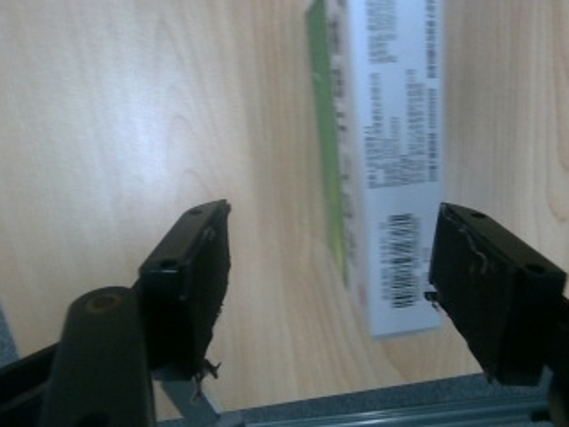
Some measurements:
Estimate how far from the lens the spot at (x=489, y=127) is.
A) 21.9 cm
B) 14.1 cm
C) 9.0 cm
A

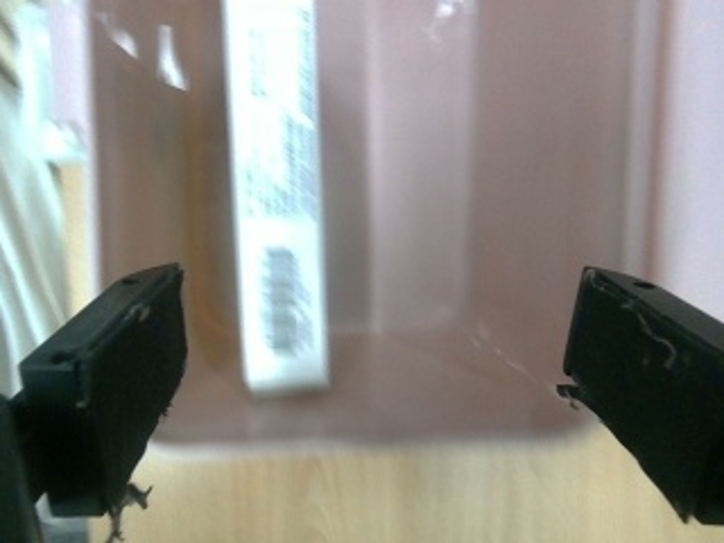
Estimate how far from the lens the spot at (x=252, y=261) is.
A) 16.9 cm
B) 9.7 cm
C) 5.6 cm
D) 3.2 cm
A

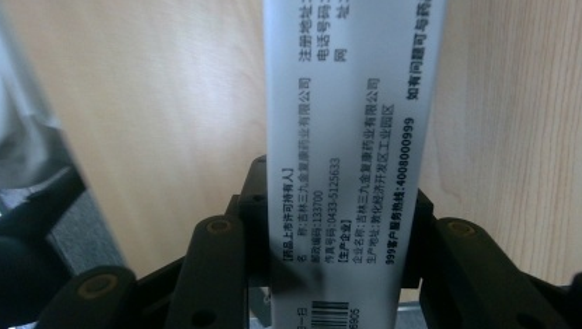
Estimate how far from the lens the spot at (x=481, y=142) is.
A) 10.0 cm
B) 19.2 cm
B

